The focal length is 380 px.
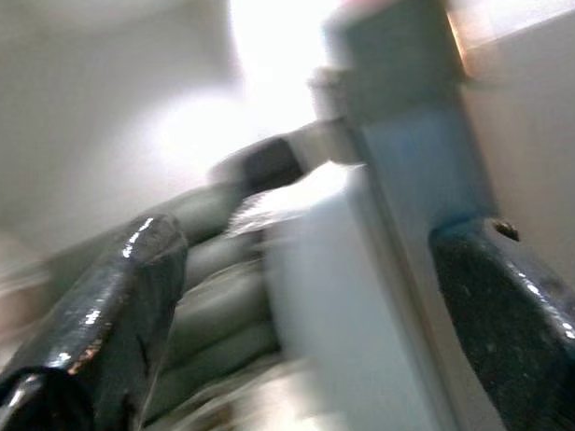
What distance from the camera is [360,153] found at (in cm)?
10.2

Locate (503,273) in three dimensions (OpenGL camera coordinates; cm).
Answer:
(4.1, -1.1, -7.1)

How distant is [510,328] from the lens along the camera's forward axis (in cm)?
6.8

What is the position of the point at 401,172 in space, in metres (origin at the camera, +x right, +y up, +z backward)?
(0.030, 0.012, -0.100)

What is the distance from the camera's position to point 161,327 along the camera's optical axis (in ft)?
0.26

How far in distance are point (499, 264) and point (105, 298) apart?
0.236 feet

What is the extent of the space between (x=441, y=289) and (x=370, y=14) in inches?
2.81

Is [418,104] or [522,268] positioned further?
[418,104]

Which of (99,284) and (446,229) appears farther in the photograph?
(446,229)

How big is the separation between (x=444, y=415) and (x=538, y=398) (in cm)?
6.1

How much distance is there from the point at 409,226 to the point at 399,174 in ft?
0.05

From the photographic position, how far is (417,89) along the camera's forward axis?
0.307 feet

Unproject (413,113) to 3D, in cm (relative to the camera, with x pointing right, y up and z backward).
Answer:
(3.2, 2.6, -9.5)

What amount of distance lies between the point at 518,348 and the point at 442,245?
0.03 metres

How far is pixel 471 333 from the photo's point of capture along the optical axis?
0.08 metres

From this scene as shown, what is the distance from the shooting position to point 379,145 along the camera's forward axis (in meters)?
0.10

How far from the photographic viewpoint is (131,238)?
77mm

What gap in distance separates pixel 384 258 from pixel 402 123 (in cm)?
3.9

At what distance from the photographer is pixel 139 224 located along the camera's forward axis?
84 millimetres

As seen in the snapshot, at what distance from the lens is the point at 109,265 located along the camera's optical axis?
68 mm
